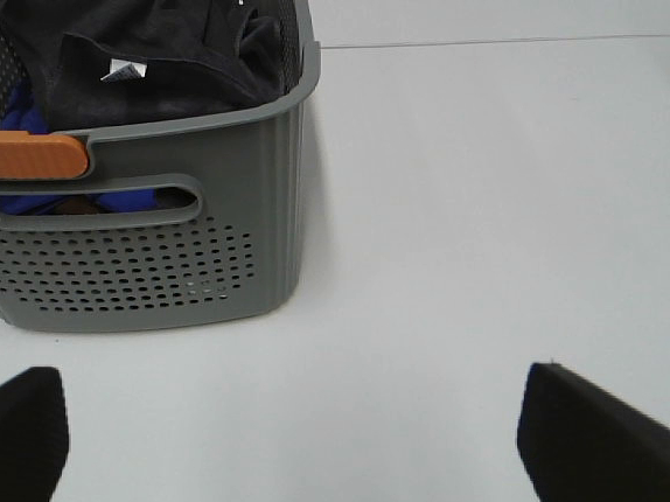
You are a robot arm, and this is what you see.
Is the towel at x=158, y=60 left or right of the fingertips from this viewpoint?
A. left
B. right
A
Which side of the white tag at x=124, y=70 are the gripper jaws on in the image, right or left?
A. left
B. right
B
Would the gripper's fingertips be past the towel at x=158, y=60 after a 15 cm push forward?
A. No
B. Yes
A
